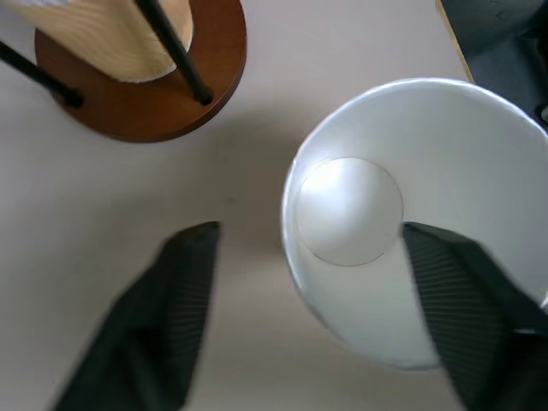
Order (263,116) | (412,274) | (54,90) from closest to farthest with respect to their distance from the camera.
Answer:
1. (412,274)
2. (54,90)
3. (263,116)

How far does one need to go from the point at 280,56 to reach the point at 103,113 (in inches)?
3.76

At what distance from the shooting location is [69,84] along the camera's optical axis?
6.53 inches

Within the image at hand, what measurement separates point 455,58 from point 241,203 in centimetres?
14.1

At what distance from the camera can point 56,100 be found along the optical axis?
166mm

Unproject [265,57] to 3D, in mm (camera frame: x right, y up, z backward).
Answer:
(-5, 81, -180)

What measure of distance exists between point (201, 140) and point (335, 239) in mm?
85

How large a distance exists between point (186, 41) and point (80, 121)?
66 millimetres

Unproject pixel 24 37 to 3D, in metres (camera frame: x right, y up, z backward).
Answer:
(-0.130, 0.089, -0.173)

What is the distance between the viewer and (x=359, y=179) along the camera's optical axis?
166 mm

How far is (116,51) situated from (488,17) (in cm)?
38.3

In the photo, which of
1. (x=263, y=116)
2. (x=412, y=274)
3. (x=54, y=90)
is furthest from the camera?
(x=263, y=116)

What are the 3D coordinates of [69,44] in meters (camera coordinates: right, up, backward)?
(-0.077, 0.062, -0.126)

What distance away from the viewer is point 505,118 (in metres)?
0.091

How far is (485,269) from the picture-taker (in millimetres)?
69

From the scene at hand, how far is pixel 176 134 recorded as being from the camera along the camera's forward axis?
16.9 centimetres

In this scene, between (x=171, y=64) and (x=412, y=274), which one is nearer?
(x=412, y=274)

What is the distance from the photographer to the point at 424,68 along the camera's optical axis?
18.3 centimetres

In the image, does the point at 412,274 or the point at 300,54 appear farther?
the point at 300,54

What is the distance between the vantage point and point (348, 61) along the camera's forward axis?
18.1cm

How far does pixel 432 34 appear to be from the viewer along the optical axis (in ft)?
0.601
